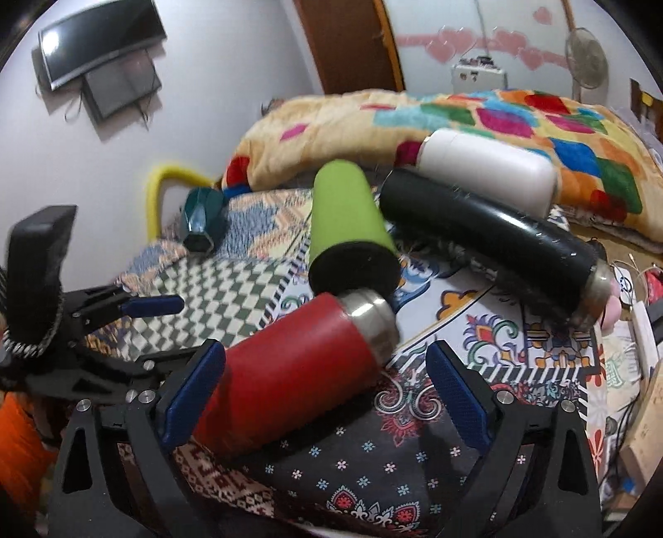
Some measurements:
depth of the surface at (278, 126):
70.6 centimetres
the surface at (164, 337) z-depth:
23.5 centimetres
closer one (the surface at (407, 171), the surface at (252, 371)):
the surface at (252, 371)
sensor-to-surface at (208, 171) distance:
138.9 centimetres
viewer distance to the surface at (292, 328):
12.9 centimetres
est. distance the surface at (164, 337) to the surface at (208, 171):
146.0 centimetres
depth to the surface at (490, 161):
17.3 centimetres
